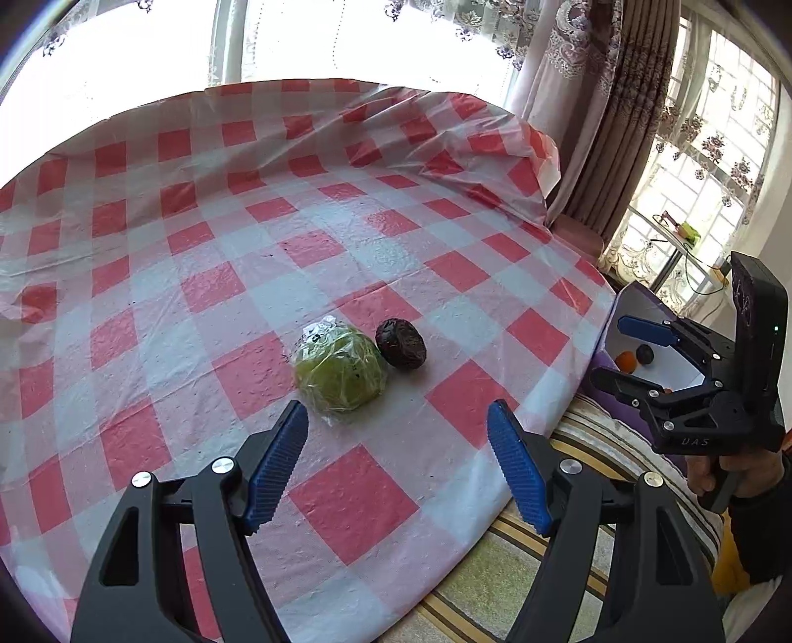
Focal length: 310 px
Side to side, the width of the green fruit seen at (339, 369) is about 56 millimetres.
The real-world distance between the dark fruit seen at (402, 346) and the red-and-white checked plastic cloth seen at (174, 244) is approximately 298 millimetres.
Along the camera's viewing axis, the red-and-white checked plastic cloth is 279 millimetres out.
